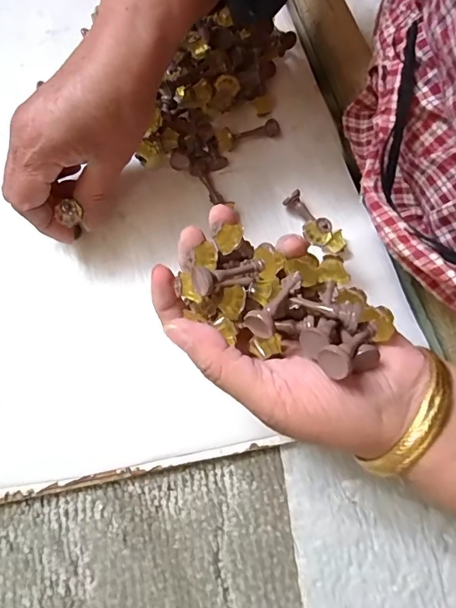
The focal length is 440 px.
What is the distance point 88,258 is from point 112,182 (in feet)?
0.207

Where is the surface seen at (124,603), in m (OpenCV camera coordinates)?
(-0.062, 0.160, 0.271)

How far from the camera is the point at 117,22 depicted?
21.8cm

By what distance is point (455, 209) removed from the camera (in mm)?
268

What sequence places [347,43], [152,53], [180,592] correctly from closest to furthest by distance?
[152,53], [180,592], [347,43]

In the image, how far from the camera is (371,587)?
0.996ft

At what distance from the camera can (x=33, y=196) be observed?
0.240 metres

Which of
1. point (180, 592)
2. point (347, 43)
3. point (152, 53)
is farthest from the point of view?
point (347, 43)

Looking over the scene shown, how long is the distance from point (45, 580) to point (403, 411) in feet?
0.703

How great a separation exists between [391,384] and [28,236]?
24.2 centimetres

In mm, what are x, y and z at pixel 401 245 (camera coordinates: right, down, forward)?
(96, -39, 272)

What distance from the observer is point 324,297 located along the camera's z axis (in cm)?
24.6

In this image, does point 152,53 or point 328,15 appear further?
point 328,15

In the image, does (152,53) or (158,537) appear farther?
(158,537)

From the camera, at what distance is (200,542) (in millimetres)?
287

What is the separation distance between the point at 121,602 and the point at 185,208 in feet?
0.793

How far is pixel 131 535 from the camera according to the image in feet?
0.916

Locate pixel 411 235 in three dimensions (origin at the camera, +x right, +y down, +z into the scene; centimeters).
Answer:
(10.2, -4.5, 27.3)

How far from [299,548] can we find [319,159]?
0.269m

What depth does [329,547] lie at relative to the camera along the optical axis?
302 millimetres

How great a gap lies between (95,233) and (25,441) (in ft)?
0.467

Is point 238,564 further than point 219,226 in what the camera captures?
Yes

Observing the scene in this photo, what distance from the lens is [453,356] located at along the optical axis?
0.325 m
